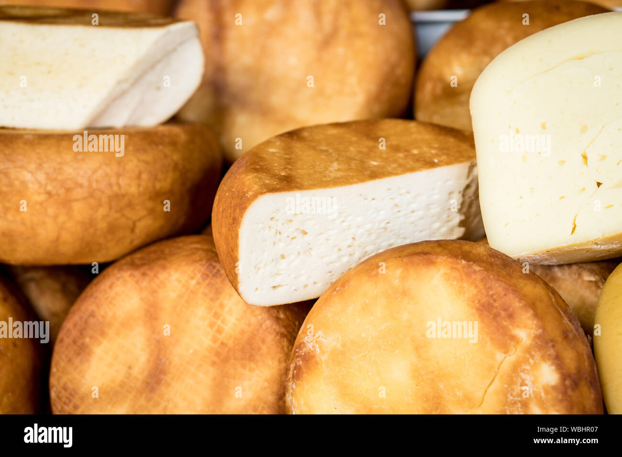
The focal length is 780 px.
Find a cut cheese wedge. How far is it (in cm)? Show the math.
Position in the image: (339, 203)
Endpoints: (216, 242), (473, 158)
Size in pixels = √((473 - 216)² + (242 - 158)²) = 270 px
Physical size ≈ 16.5 cm
Distance from the camera = focal length × physical size / size in pixels = 780 × 16.5 / 270 = 47.7 cm
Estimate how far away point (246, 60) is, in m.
0.61
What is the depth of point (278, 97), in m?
0.60
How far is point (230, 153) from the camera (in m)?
0.63
